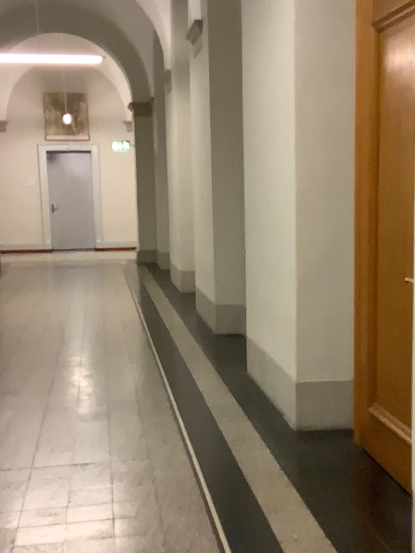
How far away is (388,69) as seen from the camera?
398 centimetres

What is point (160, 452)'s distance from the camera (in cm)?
454

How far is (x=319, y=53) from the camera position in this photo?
15.7ft

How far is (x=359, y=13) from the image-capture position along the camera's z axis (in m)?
4.33

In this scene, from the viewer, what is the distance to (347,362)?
15.8ft

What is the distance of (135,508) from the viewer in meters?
3.77

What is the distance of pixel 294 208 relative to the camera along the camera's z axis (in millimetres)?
4892

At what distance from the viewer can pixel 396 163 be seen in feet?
13.0

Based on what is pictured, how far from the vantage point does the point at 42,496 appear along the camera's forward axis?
3940 millimetres
